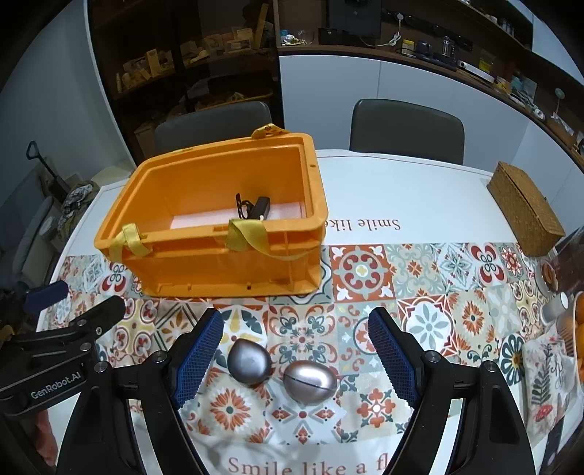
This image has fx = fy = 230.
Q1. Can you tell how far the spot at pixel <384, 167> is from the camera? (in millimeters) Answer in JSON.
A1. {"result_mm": 489}

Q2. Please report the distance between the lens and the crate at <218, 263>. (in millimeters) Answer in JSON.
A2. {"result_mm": 255}

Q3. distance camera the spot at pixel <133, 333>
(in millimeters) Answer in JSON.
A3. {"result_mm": 281}

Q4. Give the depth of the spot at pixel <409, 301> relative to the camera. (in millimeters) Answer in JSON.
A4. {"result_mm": 299}

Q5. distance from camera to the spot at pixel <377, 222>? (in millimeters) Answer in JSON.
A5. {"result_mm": 388}

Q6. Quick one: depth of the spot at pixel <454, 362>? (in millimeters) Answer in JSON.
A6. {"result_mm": 236}

